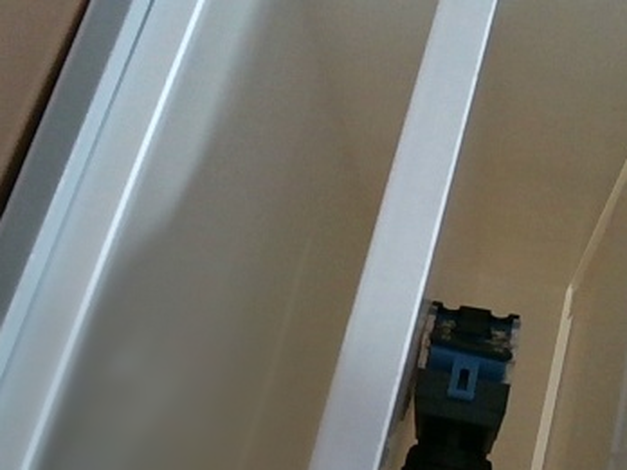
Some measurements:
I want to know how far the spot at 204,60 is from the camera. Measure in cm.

~17.9 centimeters

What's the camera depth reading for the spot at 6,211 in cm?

~14.7 centimeters

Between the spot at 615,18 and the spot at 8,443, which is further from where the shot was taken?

The spot at 615,18

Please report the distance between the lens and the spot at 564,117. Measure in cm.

~26.9 centimeters

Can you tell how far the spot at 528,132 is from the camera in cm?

~28.3 centimeters

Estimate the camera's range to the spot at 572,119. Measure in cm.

~26.9 centimeters

